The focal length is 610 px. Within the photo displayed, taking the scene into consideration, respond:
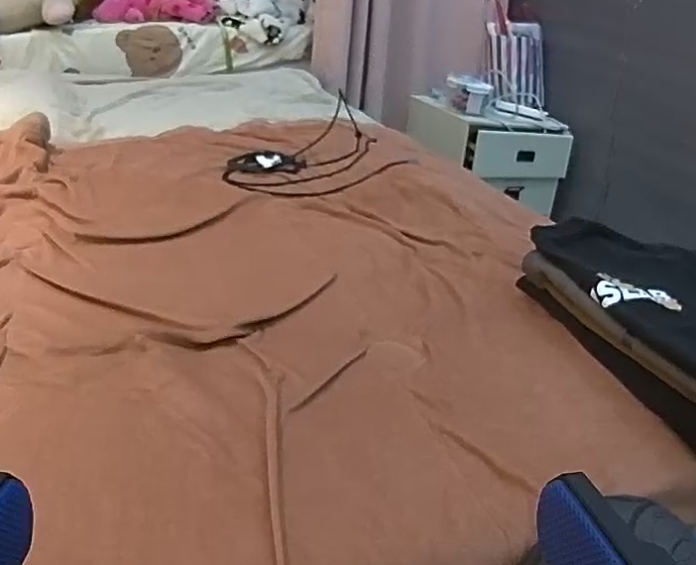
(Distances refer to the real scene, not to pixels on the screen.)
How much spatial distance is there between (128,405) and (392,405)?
224mm

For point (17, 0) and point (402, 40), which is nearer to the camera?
point (17, 0)

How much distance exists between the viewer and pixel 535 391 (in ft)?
1.827

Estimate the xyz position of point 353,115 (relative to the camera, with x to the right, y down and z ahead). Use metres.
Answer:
(0.019, -0.428, 1.532)

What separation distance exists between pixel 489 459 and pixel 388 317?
0.221m

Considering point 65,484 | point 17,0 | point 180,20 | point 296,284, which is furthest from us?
point 180,20

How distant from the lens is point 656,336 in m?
0.543

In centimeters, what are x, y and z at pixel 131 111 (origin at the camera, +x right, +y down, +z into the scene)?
(-50.6, -41.0, 134.5)

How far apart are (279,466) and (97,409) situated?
162 millimetres

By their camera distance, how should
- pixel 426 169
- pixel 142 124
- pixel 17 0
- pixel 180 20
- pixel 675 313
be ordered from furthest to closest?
pixel 180 20 → pixel 17 0 → pixel 142 124 → pixel 426 169 → pixel 675 313

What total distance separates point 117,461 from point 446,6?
195.4cm

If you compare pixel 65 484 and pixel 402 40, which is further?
pixel 402 40

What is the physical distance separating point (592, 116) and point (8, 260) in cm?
178.4

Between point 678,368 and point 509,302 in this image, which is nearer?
point 678,368

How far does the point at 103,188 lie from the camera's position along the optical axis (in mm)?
876

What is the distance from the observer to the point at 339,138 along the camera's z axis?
1.205 metres

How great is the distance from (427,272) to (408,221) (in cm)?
15.8

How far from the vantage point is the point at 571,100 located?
193.1 centimetres

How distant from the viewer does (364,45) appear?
1890mm

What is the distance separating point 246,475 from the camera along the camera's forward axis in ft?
1.394

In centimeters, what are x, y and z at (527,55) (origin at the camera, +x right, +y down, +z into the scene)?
(64.4, -79.2, 197.8)

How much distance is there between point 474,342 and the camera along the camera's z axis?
62.4cm

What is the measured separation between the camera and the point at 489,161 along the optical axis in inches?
71.66
